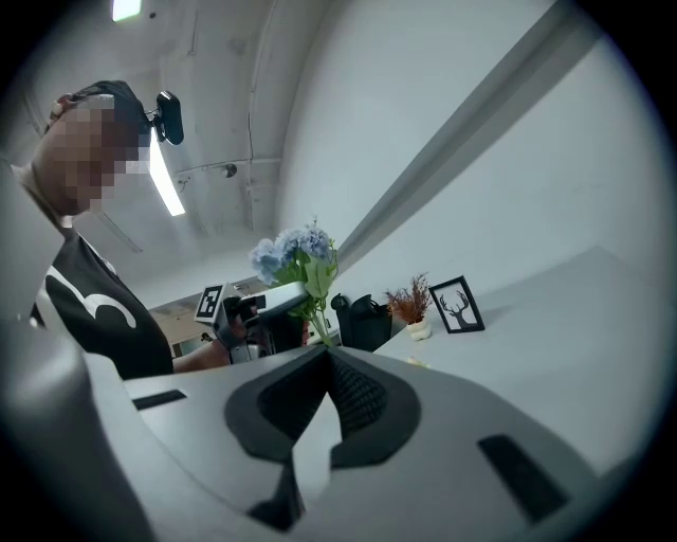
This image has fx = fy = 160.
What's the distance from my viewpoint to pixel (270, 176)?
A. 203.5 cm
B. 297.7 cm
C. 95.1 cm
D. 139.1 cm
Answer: A
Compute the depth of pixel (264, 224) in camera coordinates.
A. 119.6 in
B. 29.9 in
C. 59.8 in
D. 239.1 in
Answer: A
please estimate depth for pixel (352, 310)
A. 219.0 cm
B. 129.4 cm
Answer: B
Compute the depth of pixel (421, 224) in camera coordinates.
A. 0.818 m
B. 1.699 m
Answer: A
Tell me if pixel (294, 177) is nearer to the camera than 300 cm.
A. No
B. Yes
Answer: B
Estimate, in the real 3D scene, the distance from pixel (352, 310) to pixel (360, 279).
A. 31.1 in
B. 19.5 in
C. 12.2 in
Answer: C
